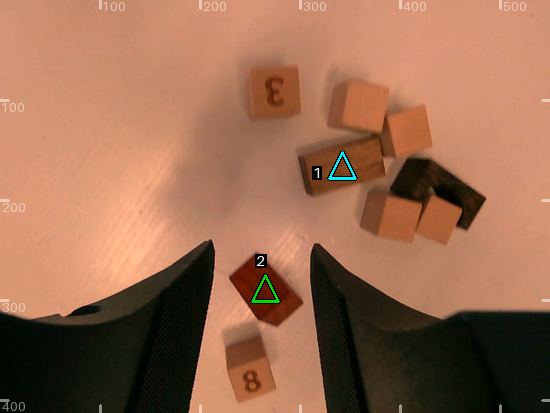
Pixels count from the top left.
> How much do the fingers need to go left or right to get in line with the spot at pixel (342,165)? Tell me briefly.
Estimate: 5.4 centimeters right.
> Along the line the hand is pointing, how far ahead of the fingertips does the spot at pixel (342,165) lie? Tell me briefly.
It's 9.7 centimeters.
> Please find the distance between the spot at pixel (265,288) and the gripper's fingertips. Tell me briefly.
The spot at pixel (265,288) is 10.0 centimeters away.
